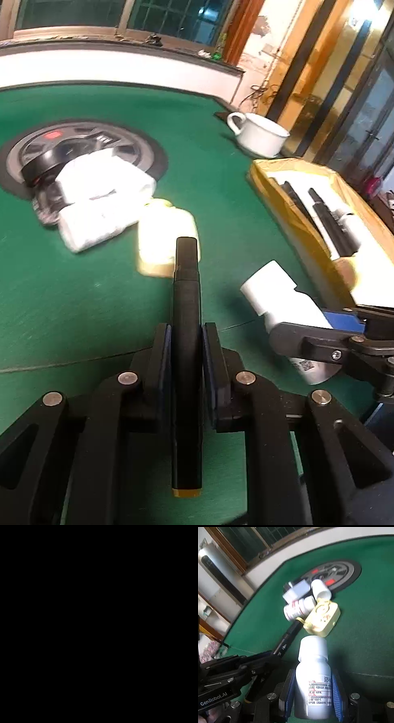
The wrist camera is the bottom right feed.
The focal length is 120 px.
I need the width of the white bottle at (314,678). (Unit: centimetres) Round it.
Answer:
3 cm or so.
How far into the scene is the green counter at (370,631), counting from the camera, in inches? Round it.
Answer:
Roughly 6 in from the viewpoint.
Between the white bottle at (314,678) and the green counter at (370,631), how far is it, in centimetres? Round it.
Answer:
It comes to 11 cm.
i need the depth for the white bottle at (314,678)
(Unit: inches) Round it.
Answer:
That's 4 in.
